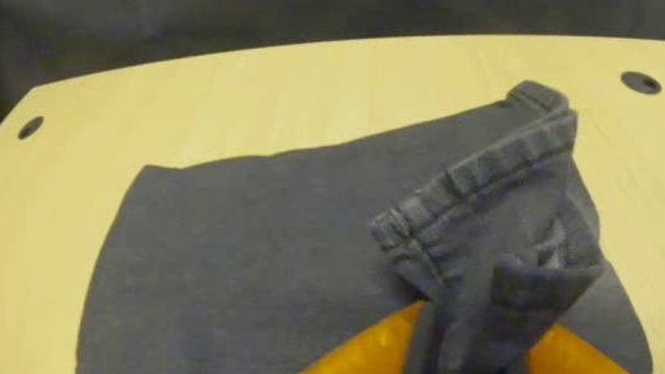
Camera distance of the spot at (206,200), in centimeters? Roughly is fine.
Roughly 29 cm from the viewpoint.

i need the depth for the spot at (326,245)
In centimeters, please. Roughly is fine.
Close to 23 cm.

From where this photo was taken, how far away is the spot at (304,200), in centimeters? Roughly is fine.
27 cm.

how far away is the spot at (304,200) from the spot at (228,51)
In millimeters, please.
Best guess: 449 mm.

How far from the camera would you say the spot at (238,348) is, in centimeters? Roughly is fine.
Estimated at 19 cm.

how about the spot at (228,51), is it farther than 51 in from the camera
no

